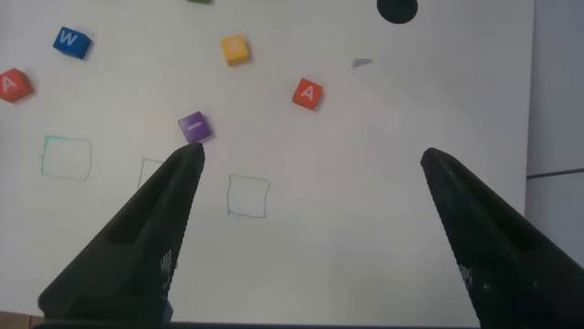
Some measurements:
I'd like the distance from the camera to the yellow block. 37.7 centimetres or so.
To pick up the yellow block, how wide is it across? About 3.0 centimetres across.
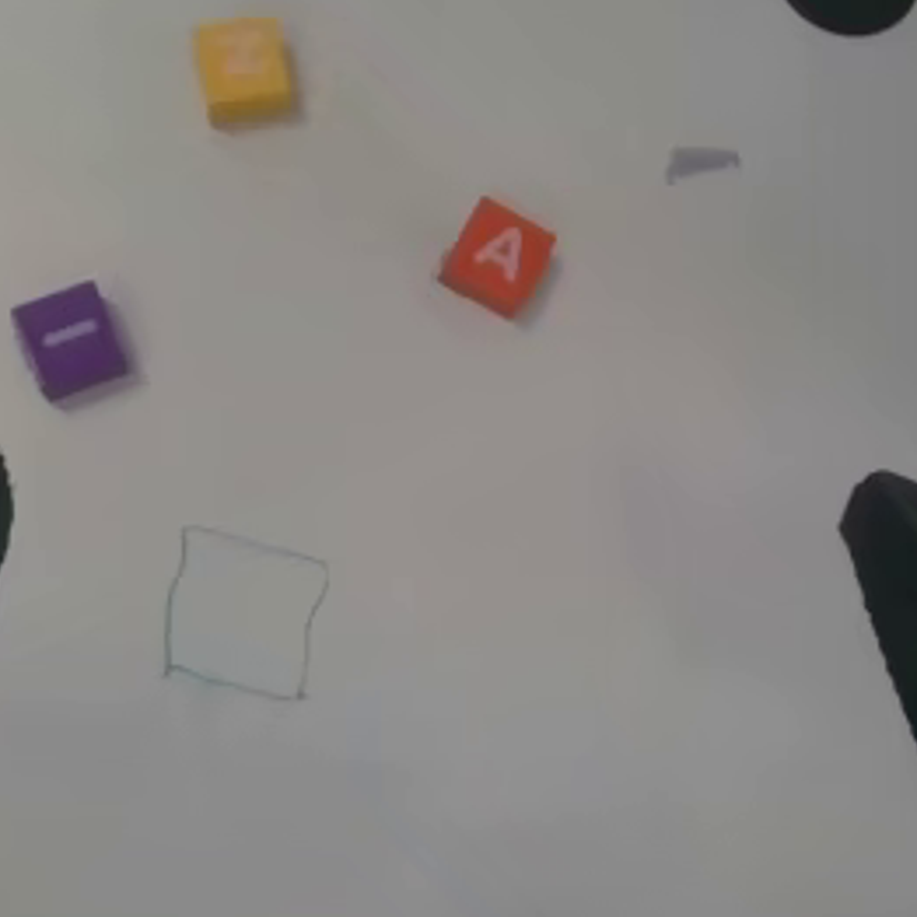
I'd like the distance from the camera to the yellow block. 38.9 centimetres or so.
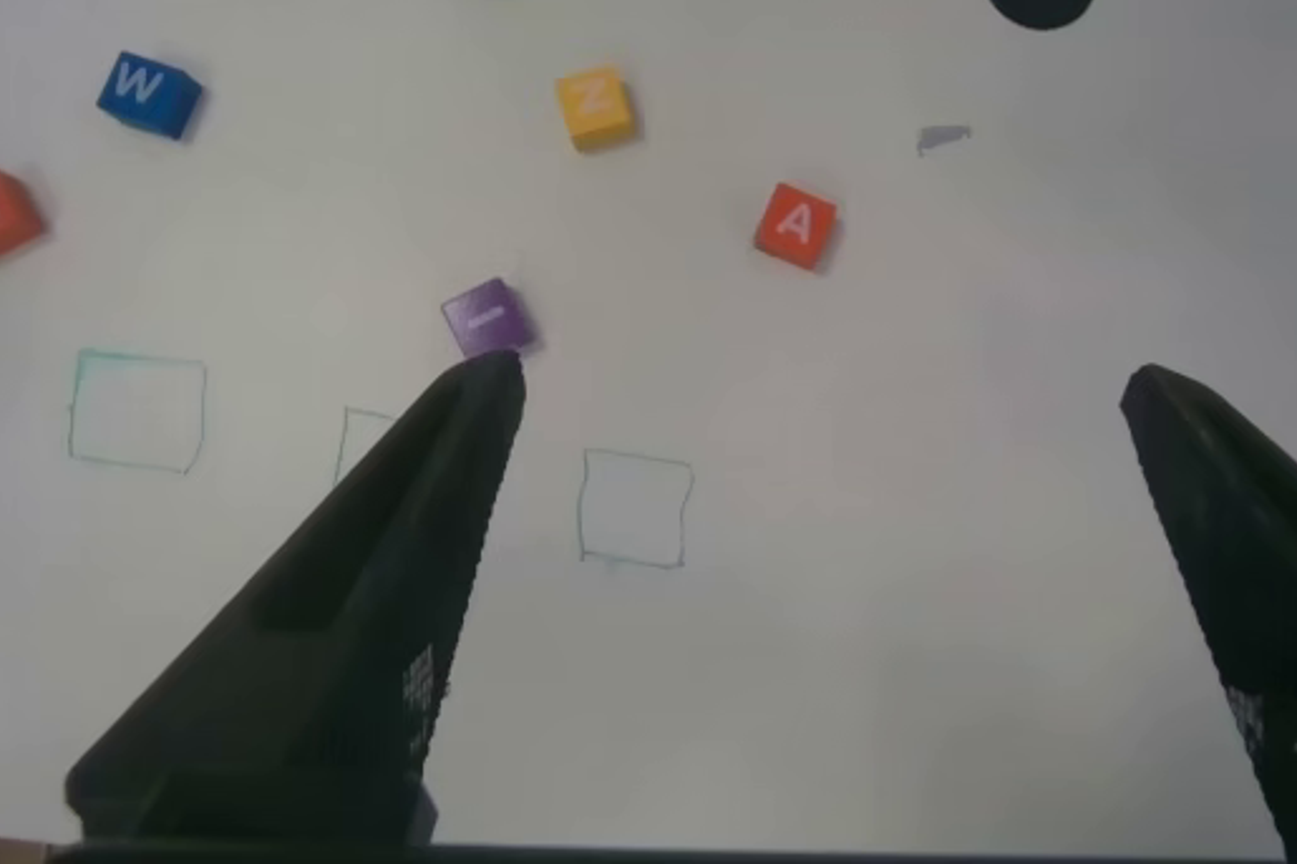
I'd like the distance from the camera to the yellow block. 37.9 centimetres or so.
